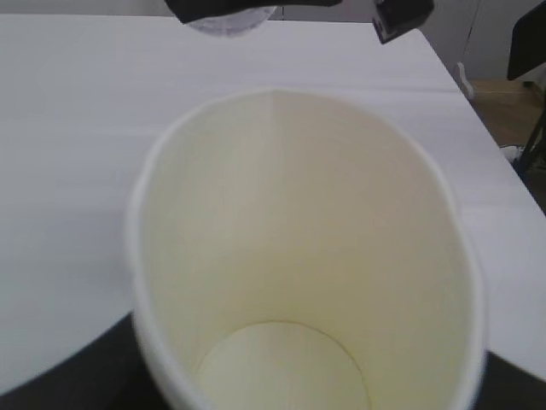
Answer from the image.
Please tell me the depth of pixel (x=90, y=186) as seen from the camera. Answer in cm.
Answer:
25.2 centimeters.
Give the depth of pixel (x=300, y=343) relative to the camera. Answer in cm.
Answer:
15.9 centimeters.
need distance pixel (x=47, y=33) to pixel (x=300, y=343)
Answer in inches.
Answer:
17.6 inches.
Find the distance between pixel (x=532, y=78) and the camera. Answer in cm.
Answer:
204.7 centimeters.
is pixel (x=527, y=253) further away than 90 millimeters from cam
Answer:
Yes.
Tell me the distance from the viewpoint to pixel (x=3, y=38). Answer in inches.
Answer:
17.3 inches.
